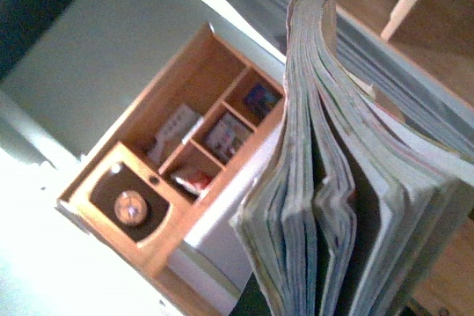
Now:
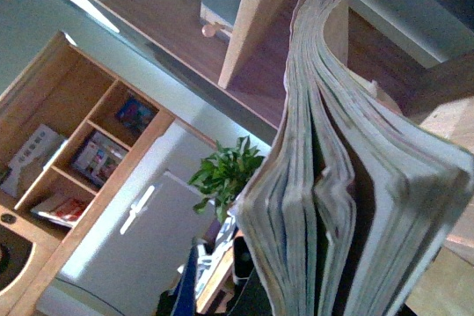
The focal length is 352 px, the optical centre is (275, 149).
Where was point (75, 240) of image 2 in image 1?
[203, 207]
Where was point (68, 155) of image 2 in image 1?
[202, 131]
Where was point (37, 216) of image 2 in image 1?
[175, 182]
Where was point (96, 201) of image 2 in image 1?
[223, 174]
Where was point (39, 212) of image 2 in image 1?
[176, 178]
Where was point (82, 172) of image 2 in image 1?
[212, 148]
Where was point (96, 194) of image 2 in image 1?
[223, 168]
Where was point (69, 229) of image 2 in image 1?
[197, 196]
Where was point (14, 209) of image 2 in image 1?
[159, 172]
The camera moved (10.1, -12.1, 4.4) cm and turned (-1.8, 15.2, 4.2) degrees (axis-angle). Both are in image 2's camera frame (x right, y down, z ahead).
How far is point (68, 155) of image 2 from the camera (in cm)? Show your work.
Match in image 1: (202, 131)
Lens distortion: small
With the camera's turn undone = (202, 131) rotated by (1.8, -15.2, -4.2) degrees = (94, 127)
Parallax in y = 127 - 155 = -28 px
Pixels from centre = 127 - 149 = -22 px
Depth = (focal length * move down - pixels from centre * move ahead) / parallax = (352 * (-12.1) - (-22) * 4.4) / (-28) = (-4259.2 - (-96.8)) / (-28) = -4162.4 / (-28) = 148.7 cm
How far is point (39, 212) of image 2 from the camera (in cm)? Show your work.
Match in image 1: (176, 178)
Lens distortion: small
With the camera's turn undone = (176, 178) rotated by (1.8, -15.2, -4.2) degrees = (67, 181)
Parallax in y = 181 - 212 = -31 px
Pixels from centre = 181 - 149 = 32 px
Depth = (focal length * move down - pixels from centre * move ahead) / parallax = (352 * (-12.1) - 32 * 4.4) / (-31) = (-4259.2 - 140.8) / (-31) = -4400 / (-31) = 141.9 cm
